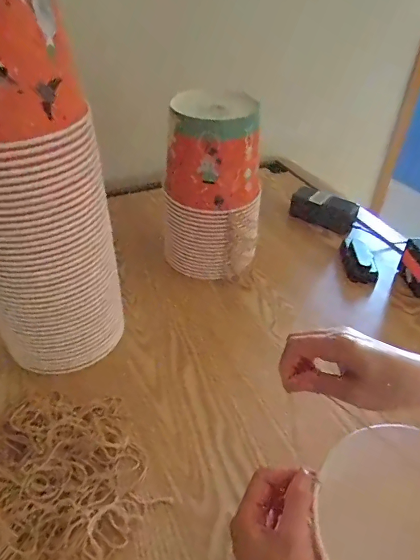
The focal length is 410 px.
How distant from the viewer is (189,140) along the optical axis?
0.56 metres

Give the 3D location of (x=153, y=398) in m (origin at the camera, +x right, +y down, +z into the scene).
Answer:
(-0.072, 0.150, 0.519)

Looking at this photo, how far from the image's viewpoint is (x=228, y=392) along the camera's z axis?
1.754ft

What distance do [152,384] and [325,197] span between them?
51.1 cm

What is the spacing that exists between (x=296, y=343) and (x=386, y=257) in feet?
1.63

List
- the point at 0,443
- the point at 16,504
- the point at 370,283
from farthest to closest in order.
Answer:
the point at 370,283 → the point at 0,443 → the point at 16,504

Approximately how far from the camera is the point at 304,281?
70.9 cm

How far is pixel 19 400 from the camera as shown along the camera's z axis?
0.50 m

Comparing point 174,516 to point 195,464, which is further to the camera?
point 195,464

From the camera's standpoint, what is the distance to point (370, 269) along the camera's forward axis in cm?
70.7

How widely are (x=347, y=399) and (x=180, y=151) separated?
0.41 m

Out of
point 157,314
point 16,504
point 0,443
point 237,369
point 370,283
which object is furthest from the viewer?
point 370,283

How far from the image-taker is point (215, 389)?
538mm

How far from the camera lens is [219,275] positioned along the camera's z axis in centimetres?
70.3

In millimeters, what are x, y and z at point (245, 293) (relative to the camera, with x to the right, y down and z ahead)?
(58, 22, 676)

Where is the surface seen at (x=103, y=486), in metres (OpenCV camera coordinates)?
(-0.110, 0.215, 0.424)

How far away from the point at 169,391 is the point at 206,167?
31.3 cm

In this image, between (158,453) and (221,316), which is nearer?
(158,453)

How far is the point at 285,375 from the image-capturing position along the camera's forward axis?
0.35 m

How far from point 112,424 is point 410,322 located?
1.564 ft

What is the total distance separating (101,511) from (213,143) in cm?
45.8

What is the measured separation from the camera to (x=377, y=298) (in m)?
0.70

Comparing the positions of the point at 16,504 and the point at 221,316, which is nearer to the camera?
the point at 16,504
